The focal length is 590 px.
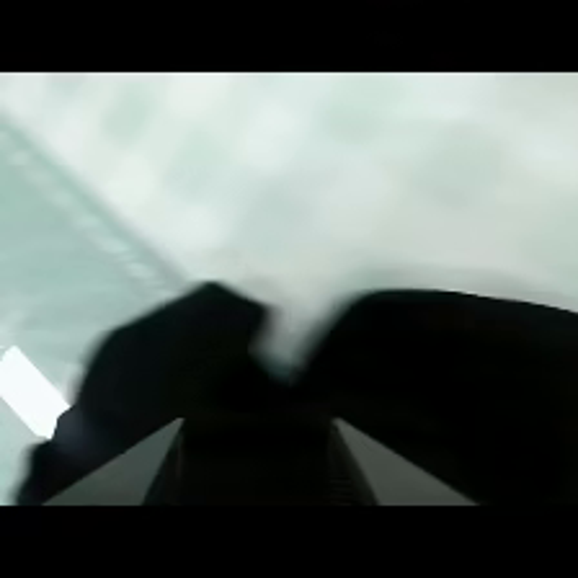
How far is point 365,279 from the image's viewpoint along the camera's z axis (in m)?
0.350

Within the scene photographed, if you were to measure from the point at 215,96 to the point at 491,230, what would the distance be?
0.205m

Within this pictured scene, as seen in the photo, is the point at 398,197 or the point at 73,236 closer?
the point at 398,197

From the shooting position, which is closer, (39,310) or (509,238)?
(509,238)

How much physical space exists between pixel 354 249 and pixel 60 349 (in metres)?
0.254

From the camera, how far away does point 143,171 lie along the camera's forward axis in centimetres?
43.5

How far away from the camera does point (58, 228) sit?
47.8cm

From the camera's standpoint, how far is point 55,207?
0.480 m

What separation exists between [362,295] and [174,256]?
0.144m

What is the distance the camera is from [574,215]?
29.7 cm

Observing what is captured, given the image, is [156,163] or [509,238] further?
[156,163]

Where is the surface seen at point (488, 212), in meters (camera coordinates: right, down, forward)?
(0.127, -0.058, 0.317)

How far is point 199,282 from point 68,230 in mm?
136

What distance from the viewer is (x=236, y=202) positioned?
39.5 cm

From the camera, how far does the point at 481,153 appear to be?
32.0cm

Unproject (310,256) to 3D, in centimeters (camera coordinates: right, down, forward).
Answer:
(3.7, -4.0, 36.8)

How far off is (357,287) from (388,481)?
21.9 centimetres

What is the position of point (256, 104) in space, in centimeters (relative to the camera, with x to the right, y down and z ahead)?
(0.4, -14.2, 38.8)

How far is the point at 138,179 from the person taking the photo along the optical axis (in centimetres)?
43.8

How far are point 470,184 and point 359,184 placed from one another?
0.063 metres

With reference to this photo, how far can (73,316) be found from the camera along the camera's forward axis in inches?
18.37
